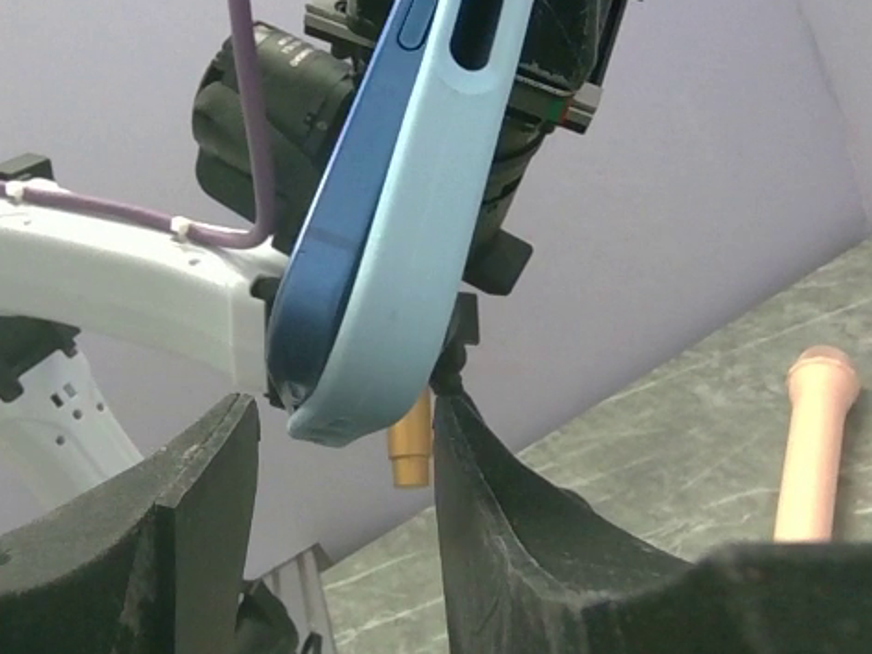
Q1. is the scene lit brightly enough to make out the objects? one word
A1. Yes

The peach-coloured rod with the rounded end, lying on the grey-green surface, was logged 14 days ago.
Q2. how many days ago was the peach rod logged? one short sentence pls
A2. The peach rod was logged 14 days ago.

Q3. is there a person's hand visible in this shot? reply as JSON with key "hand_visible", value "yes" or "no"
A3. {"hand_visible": "no"}

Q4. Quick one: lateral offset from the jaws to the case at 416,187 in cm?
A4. 1.1 centimetres right

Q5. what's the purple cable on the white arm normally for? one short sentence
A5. It normally carries power or signals along the arm.

